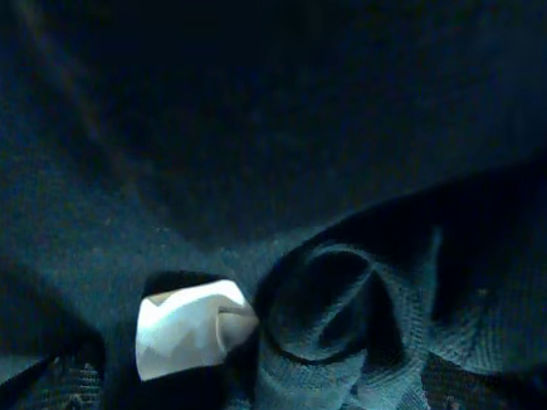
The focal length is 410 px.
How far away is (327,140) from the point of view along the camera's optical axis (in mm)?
76

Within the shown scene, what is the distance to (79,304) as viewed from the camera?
85mm

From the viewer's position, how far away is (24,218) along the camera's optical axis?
0.245ft

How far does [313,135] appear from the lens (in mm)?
76

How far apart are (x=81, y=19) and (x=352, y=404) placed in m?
0.096

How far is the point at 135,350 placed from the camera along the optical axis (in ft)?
0.300

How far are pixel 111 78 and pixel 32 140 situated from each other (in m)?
0.018

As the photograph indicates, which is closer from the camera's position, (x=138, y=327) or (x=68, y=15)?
(x=68, y=15)

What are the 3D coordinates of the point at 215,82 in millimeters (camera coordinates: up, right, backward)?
(21, -10, -69)

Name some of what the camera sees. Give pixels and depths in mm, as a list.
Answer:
- white tag [193,328]: 90 mm

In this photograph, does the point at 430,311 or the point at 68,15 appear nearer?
the point at 68,15

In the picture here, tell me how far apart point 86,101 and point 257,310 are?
5.5cm

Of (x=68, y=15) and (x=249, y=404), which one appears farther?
(x=249, y=404)

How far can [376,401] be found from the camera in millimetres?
94

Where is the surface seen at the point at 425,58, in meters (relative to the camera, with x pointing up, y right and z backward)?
(0.025, 0.026, -0.071)

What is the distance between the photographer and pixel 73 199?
2.94 inches

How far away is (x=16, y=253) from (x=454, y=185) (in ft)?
0.290

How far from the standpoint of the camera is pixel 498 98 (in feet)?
0.251
